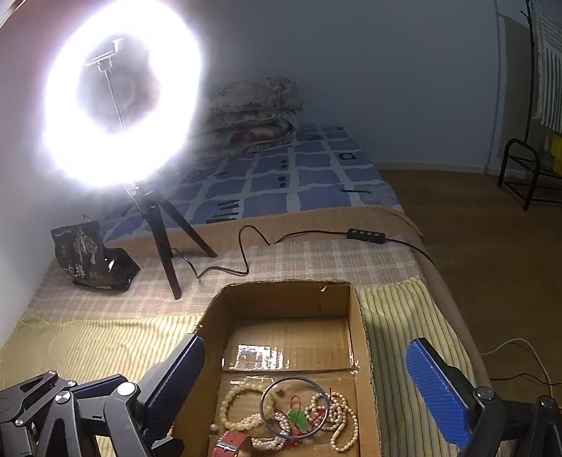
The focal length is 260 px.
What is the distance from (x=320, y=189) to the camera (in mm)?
688

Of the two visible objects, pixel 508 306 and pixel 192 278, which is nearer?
pixel 192 278

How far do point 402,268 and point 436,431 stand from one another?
0.254 m

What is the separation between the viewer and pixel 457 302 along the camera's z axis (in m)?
0.665

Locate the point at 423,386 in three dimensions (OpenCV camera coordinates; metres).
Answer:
(0.059, 0.064, 0.079)

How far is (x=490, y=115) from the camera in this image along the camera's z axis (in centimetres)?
125.3

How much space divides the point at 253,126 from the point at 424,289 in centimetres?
95.1

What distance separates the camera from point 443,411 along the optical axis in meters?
0.061

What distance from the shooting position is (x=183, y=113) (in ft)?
0.967

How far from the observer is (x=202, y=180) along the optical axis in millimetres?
898

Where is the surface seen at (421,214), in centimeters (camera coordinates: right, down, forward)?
(67.0, -8.2, 110.8)

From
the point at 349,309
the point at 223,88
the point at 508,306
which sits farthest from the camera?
the point at 223,88

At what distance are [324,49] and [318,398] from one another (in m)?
1.603

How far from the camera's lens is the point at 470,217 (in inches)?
41.43

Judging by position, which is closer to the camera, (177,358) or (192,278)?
(177,358)

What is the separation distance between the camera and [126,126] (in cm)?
30.1

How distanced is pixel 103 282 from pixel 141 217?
0.356 m

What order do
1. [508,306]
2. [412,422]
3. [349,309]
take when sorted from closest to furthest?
[412,422] → [349,309] → [508,306]

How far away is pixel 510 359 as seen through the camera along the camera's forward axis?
44.3 centimetres

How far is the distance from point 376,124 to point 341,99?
27.7 cm

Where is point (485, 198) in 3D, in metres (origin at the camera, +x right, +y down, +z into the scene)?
(1.214, -0.229, 1.189)

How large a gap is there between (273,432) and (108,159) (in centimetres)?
41.9

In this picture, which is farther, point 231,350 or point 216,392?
point 231,350
